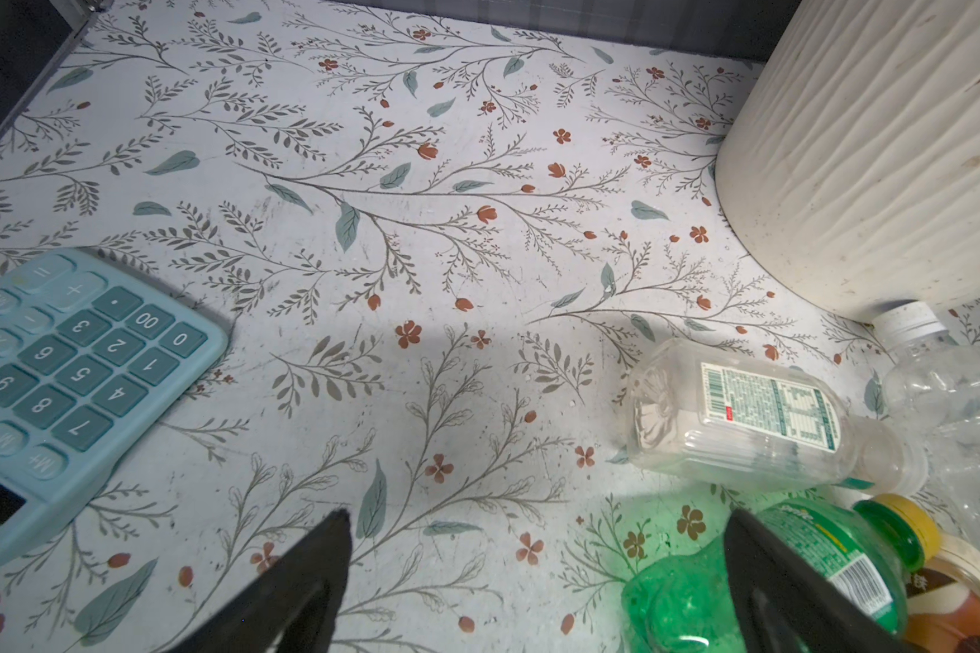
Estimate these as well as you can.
Would it be false to say the calculator at [105, 349] is to the left of the green bottle at [865, 547] from the camera's view?
Answer: no
Would telling the robot to swing its gripper rightward in the camera frame send it toward it or away from it, with respect to the green bottle at [865, 547]?
Answer: toward it
Would turning the camera left swing it toward or away from the calculator at [105, 349]?
Answer: toward
